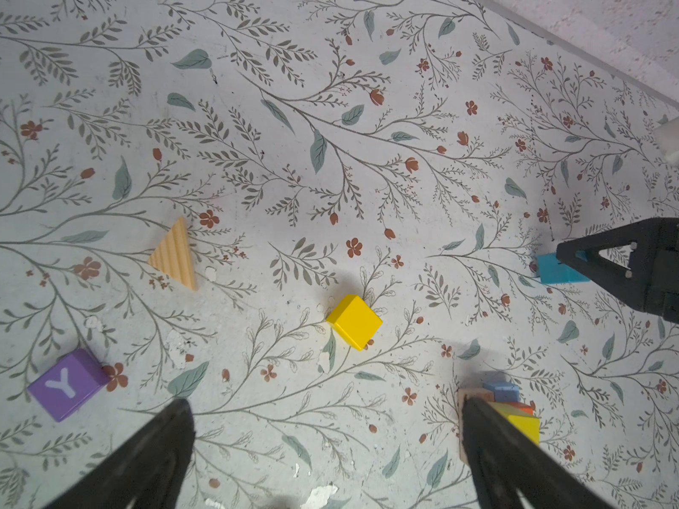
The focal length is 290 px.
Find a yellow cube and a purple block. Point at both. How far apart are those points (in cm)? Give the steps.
Yellow cube: at (353, 319), depth ≈ 22.7 cm
Purple block: at (76, 377), depth ≈ 19.0 cm
Offset across the image ≈ 18.7 cm
Depth offset = 22.7 - 19.0 = 3.7 cm
Total distance = sqrt(offset across the image^2 + depth offset^2) = sqrt(18.7^2 + 3.7^2) = 19.1 cm
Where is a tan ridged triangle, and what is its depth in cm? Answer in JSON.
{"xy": [169, 258], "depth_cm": 21.4}
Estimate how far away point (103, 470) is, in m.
0.066
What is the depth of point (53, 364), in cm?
20.0
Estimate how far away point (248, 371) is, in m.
0.230
